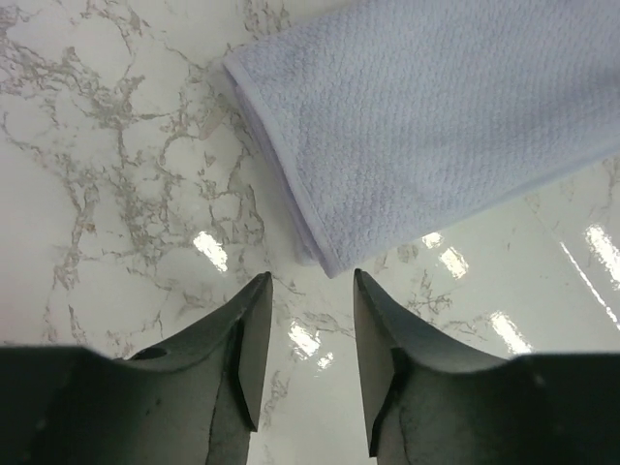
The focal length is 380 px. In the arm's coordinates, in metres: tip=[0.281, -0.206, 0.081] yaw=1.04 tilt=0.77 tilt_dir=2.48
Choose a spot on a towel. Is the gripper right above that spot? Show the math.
Towel: pixel (401, 116)
Spot straight below the gripper: (297, 251)
Offset right in the image ≈ 0.053 m
Offset up in the image ≈ 0.073 m
Image right, in the arm's axes = (cos(yaw), sin(yaw)) = (cos(1.04), sin(1.04)) = (0.506, 0.862)
Image up, in the arm's axes = (-sin(yaw), cos(yaw)) = (-0.862, 0.506)
Move = offset right · image right + offset up · image up = 0.053 · (0.506, 0.862) + 0.073 · (-0.862, 0.506) = (-0.036, 0.083) m
Goal = tip + move = (0.281, -0.206) + (-0.036, 0.083) = (0.245, -0.123) m
Length of the move = √((-0.036)² + 0.083²) = 0.090 m
Lined up (within 0.02 m)? 0.090 ≥ 0.02, so no
